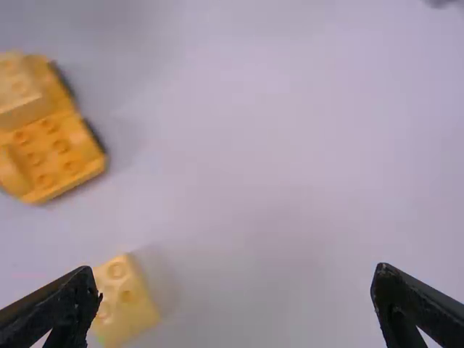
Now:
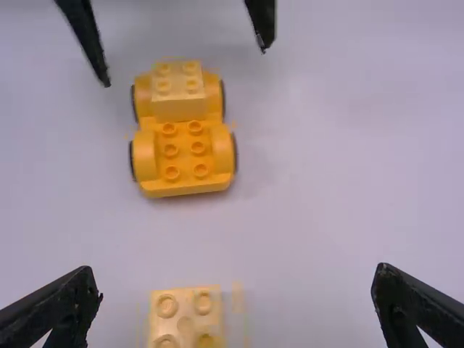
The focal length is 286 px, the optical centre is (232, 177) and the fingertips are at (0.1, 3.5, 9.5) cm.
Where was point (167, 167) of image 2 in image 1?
[37, 177]
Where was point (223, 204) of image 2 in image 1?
[108, 182]
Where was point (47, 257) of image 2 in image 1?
out of view
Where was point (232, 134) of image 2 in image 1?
[84, 119]
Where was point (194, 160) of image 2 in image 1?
[60, 160]
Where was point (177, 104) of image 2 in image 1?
[15, 111]
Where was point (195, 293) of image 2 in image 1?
[108, 266]
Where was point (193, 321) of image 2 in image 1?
[114, 285]
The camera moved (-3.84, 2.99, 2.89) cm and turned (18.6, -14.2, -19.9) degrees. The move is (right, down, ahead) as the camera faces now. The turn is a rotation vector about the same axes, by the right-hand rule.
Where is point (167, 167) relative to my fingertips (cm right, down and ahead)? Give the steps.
In image 1: (37, 177)
Lens distortion: small
Without the rotation = (37, 177) rotated by (-18.6, 14.2, 19.9) degrees = (119, 216)
Disparity in y = 216 - 167 = 49 px
Pixels from centre = 216 - 177 = 39 px
Depth = (focal length * move down - pixels from centre * move ahead) / disparity = (286 * 2.99 - 39 * 2.89) / 49 = (855.14 - 112.71) / 49 = 742.43 / 49 = 15.2 cm
Right of the camera = (x - centre x) * depth / focal length = (167 - 232) * 15.2 / 286 = -3.5 cm
Down from the camera = (y - centre y) * depth / focal length = (167 - 177) * 15.2 / 286 = -0.5 cm
From the fingertips = (right, down, depth) - fingertips = (-3.5, -0.5, 15.2) - (0.1, 3.5, 9.5) = (-3.6, -4.0, 5.7) cm
Would closing now pinch that exact spot? no
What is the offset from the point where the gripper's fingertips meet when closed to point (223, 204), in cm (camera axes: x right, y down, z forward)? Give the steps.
In image 1: (108, 182)
Lens distortion: small
Without the rotation = (108, 182) rotated by (-18.6, 14.2, 19.9) degrees = (171, 243)
Disparity in x = 171 - 223 = -52 px
Pixels from centre = 171 - 232 = -61 px
Depth = (focal length * move right - pixels from centre * move ahead) / disparity = (286 * (-3.84) - (-61) * 2.89) / (-52) = (-1098.24 - (-176.29)) / (-52) = -921.95 / (-52) = 17.7 cm
Right of the camera = (x - centre x) * depth / focal length = (223 - 232) * 17.7 / 286 = -0.6 cm
Down from the camera = (y - centre y) * depth / focal length = (204 - 177) * 17.7 / 286 = 1.7 cm
From the fingertips = (right, down, depth) - fingertips = (-0.6, 1.7, 17.7) - (0.1, 3.5, 9.5) = (-0.7, -1.8, 8.2) cm
Would closing now pinch that exact spot? no
